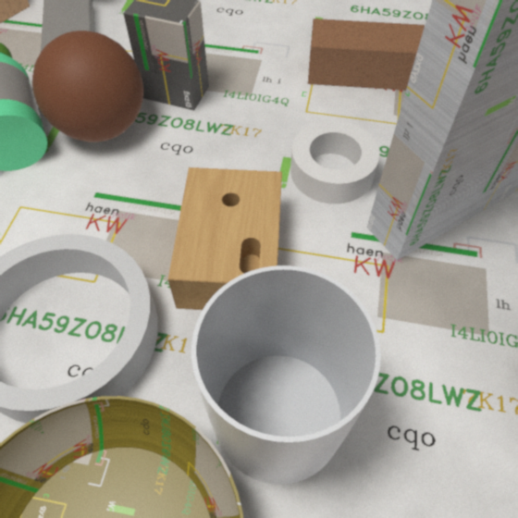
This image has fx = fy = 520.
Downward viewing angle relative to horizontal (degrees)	57
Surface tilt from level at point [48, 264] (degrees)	90
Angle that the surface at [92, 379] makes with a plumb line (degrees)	90
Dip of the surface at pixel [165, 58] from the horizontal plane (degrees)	90
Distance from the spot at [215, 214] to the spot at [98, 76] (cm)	10.9
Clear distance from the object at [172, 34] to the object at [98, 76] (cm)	0.5
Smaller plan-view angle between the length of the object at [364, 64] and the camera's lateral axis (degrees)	6
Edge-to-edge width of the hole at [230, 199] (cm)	1.0
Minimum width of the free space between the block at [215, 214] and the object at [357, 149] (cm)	1.7
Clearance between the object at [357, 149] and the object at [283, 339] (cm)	10.3
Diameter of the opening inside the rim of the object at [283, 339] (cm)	6.2
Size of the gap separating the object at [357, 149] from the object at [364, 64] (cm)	5.7
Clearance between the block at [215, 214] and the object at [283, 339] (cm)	2.2
